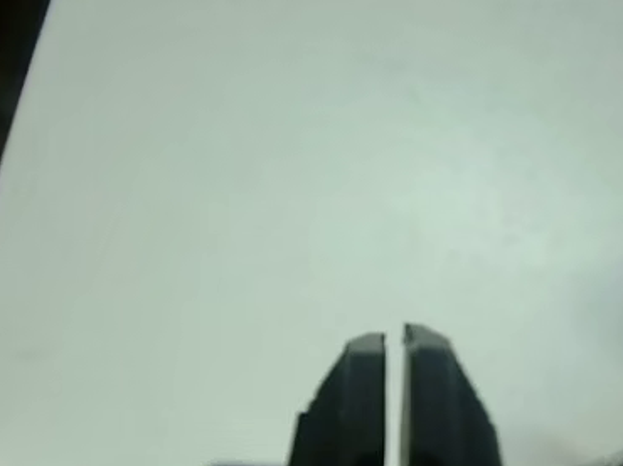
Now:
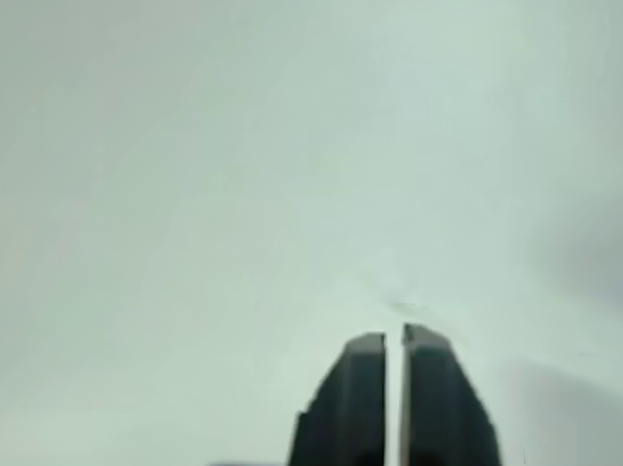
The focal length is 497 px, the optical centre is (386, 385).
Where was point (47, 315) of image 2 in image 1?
out of view
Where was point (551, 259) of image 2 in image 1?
out of view
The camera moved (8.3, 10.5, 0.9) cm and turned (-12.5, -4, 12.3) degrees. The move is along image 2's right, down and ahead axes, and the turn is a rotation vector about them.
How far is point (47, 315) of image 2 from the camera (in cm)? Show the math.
Match in image 1: out of view, so can't triangulate
Depth by eye ≈ 30.0 cm
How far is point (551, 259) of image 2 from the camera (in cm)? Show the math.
Match in image 1: out of view, so can't triangulate
Depth by eye ≈ 14.0 cm
